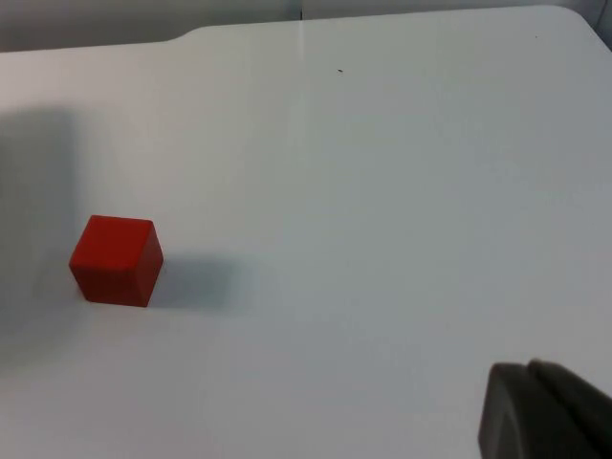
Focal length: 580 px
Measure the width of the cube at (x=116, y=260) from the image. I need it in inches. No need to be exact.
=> 3 inches
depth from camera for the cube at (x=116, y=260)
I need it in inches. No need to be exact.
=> 17 inches
